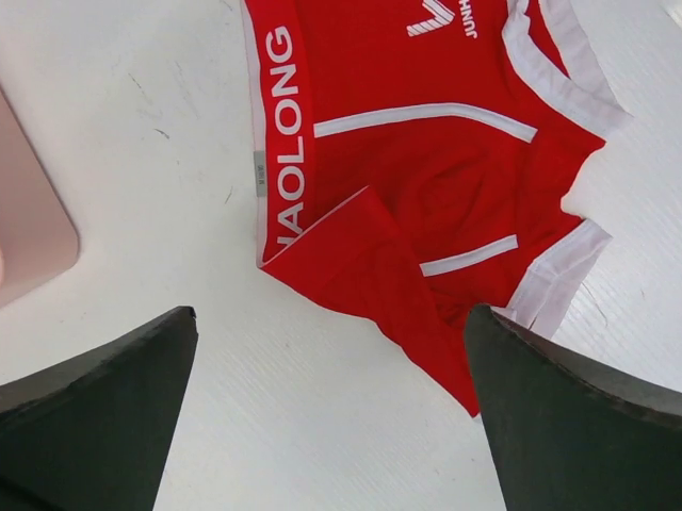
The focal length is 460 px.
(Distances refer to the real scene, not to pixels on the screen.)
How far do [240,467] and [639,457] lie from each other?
0.353 metres

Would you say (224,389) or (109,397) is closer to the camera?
(109,397)

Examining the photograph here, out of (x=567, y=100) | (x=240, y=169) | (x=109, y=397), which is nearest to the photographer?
(x=109, y=397)

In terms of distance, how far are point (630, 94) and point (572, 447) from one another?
0.280 meters

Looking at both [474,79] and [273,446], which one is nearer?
[474,79]

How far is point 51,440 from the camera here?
0.236 ft

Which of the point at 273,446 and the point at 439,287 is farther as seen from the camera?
the point at 273,446

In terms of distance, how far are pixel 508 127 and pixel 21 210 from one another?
1.089ft

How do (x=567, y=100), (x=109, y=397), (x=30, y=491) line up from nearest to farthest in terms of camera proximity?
(x=30, y=491) → (x=109, y=397) → (x=567, y=100)

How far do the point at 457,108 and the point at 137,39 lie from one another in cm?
23.4

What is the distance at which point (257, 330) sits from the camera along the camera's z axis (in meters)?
0.347

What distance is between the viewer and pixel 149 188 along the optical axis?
1.130 feet

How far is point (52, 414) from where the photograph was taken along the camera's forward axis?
0.072m

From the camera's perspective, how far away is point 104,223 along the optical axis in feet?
1.161

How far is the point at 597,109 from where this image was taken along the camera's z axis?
0.282m

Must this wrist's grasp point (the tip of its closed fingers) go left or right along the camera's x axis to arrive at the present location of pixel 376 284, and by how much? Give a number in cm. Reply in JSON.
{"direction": "right", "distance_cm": 2.8}

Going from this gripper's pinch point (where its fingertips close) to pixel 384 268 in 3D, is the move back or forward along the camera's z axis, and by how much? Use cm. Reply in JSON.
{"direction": "forward", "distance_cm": 15.5}

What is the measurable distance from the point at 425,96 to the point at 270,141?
0.109 m

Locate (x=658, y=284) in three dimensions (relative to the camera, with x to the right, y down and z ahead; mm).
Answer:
(205, 19, 299)

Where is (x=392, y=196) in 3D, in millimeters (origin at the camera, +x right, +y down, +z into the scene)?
(33, -40, 306)

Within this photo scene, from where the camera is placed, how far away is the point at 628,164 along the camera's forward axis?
0.292 metres

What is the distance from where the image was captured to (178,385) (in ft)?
0.432

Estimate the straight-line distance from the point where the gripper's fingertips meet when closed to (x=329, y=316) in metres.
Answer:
0.190

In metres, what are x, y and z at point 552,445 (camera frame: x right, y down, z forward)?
(0.042, 0.038, 0.091)

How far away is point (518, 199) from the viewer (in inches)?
11.70

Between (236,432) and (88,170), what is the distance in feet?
0.772

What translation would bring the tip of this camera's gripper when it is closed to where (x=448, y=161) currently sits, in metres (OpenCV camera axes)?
(0.073, -0.079, 0.145)
